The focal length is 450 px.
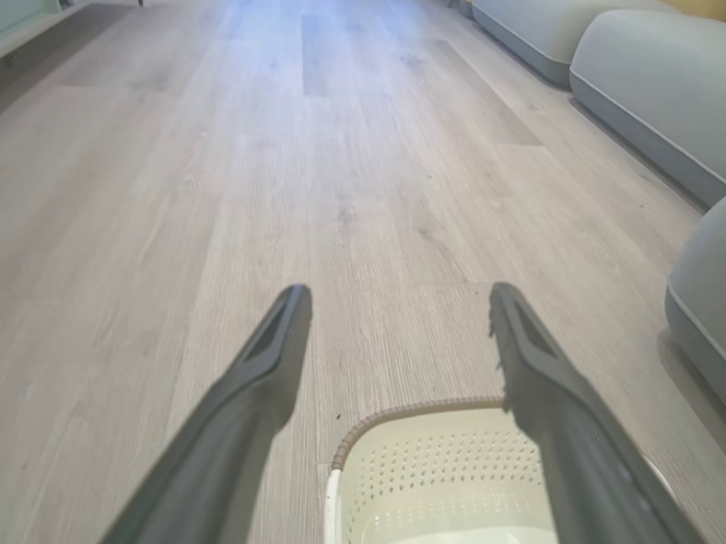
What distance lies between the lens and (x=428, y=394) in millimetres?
669

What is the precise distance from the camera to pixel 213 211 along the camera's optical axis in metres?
0.990

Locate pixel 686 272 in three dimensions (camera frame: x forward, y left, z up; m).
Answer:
(0.656, -0.508, -0.003)

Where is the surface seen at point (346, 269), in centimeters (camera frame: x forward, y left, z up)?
(87.2, 3.1, 0.6)

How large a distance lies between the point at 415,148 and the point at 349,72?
0.674 meters

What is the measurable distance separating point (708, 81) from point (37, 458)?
5.116 feet

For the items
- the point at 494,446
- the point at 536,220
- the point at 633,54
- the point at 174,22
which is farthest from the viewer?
the point at 174,22

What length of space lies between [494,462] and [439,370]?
18.8 cm

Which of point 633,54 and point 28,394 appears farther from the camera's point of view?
point 633,54

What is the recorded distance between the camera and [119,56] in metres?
1.681

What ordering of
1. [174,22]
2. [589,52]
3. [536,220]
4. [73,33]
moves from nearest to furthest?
[536,220] < [589,52] < [73,33] < [174,22]

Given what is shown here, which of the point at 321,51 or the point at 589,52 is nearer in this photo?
the point at 589,52

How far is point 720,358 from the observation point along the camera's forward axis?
0.598 metres

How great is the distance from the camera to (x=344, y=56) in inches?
76.04

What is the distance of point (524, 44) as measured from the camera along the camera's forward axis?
1979 mm

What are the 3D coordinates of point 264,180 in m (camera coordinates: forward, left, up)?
(1.093, 0.233, 0.218)

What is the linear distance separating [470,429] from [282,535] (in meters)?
0.241

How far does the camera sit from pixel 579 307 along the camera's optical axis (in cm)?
82.7

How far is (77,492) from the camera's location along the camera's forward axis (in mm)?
560

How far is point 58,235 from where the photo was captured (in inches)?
35.38

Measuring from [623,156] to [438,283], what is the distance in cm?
94.0

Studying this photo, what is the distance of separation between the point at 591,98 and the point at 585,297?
1072 millimetres

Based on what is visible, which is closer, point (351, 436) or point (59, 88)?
point (351, 436)
